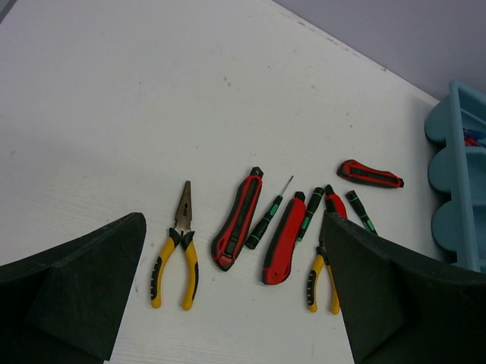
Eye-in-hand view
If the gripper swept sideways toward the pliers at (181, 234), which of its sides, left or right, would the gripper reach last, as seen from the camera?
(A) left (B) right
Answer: A
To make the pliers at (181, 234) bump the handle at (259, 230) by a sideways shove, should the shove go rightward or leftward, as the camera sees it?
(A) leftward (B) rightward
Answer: B
